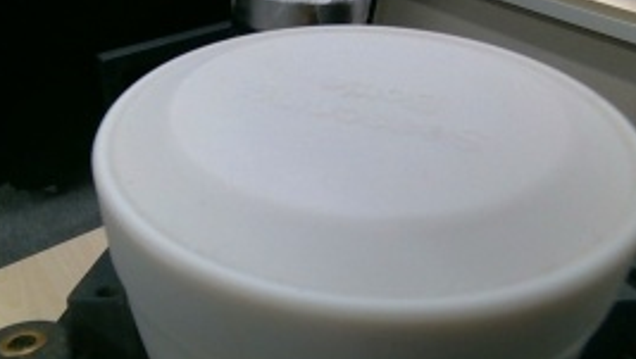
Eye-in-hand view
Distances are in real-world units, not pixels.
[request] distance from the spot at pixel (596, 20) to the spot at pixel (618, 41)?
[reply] Approximately 0.2 feet
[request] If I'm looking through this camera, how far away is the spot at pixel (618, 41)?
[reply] Approximately 4.0 feet
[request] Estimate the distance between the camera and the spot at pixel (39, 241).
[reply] Approximately 4.7 feet
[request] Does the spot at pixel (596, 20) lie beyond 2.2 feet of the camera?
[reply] Yes
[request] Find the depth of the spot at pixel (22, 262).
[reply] Approximately 1.9 feet
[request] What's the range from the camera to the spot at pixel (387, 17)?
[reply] Approximately 5.5 feet
